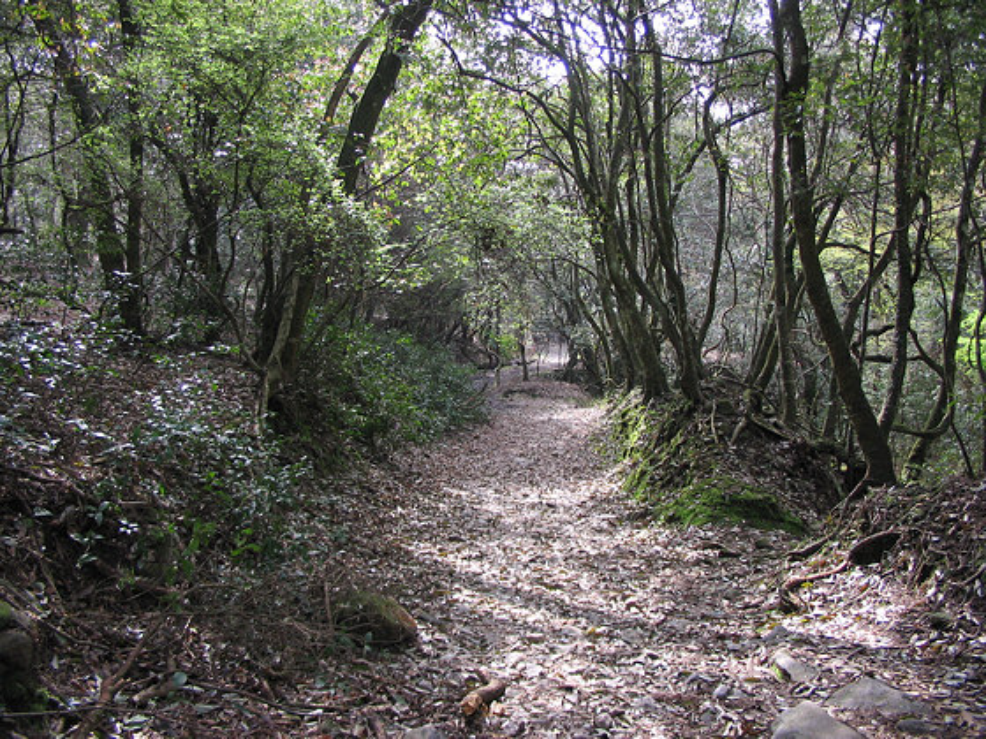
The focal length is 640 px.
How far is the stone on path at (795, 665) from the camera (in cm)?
391.2
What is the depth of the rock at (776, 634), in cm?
458.6
